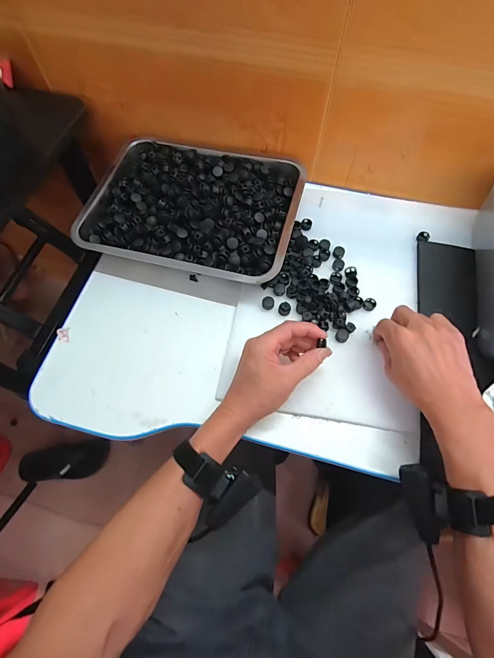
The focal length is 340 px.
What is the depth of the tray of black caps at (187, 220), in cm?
53.0
